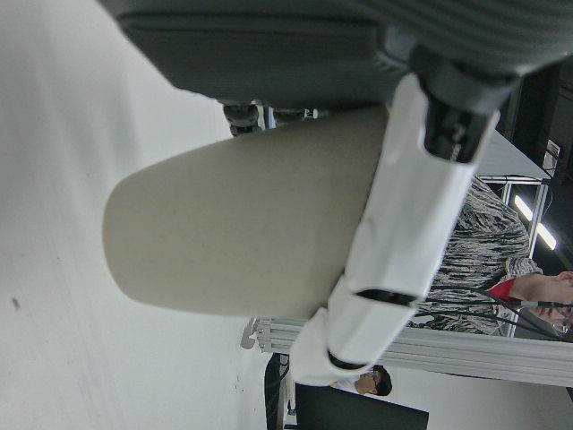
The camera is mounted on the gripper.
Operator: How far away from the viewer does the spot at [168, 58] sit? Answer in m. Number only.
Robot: 0.090
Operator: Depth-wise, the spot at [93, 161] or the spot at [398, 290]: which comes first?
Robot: spot at [398, 290]
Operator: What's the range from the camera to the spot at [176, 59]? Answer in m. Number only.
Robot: 0.090
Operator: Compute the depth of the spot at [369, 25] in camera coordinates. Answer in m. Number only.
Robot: 0.073
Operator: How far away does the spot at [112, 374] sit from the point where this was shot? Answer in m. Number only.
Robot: 0.314
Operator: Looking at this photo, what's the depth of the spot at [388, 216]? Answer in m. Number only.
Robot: 0.083
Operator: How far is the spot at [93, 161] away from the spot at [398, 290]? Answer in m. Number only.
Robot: 0.254
